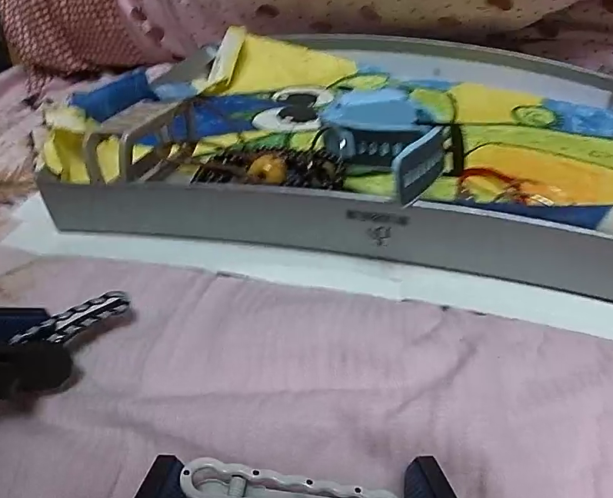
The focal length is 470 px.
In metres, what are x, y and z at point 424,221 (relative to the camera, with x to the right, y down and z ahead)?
(0.043, -0.011, 0.172)

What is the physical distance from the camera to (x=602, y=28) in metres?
0.322

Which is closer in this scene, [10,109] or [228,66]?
[228,66]

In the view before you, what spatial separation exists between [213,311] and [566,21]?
15.00 inches

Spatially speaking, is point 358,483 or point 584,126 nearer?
point 358,483

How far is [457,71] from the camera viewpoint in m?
0.358

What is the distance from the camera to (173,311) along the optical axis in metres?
0.181

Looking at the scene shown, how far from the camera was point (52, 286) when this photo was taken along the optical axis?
0.653 ft

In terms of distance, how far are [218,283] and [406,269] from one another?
0.077 metres

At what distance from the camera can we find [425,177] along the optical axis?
0.559ft

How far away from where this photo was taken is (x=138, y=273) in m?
0.203

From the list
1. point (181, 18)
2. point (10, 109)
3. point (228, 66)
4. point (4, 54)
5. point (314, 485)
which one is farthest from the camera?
point (4, 54)

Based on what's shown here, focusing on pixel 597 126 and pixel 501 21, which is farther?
pixel 501 21

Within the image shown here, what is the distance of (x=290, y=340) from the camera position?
0.163 m

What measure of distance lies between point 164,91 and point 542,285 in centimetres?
28.2

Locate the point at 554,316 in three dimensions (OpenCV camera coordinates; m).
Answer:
(0.096, 0.022, 0.163)

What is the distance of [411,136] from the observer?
193mm

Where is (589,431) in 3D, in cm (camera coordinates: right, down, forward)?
(8.9, 5.2, 12.0)

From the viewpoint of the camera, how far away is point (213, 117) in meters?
0.337

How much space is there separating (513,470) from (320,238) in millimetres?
116

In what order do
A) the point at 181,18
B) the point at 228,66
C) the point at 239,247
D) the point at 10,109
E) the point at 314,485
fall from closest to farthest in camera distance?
the point at 314,485 → the point at 239,247 → the point at 228,66 → the point at 181,18 → the point at 10,109

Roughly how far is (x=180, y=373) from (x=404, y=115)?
0.164m
